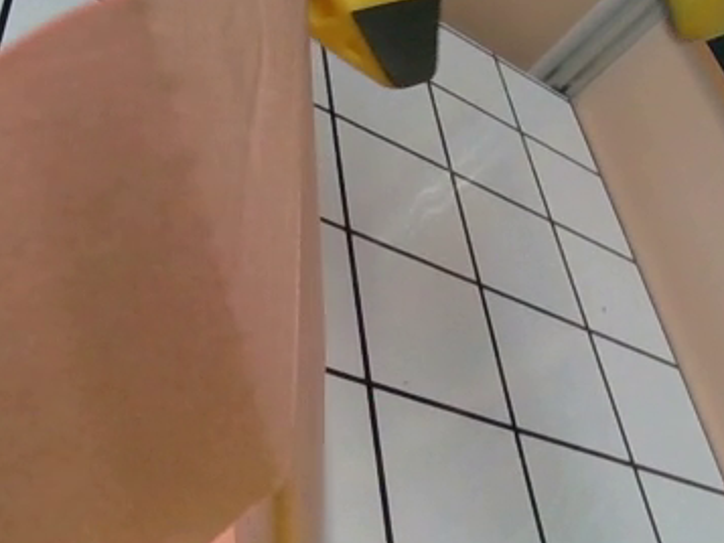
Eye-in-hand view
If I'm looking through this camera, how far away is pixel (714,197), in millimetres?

It's roughly 680mm from the lens.

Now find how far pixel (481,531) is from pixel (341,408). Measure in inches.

It's about 3.5in.

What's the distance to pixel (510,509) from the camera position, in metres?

Close to 0.397m.

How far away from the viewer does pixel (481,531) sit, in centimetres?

37.5cm or so.

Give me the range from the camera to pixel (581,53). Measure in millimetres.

Somewhere near 829mm.

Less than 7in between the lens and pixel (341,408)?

No.

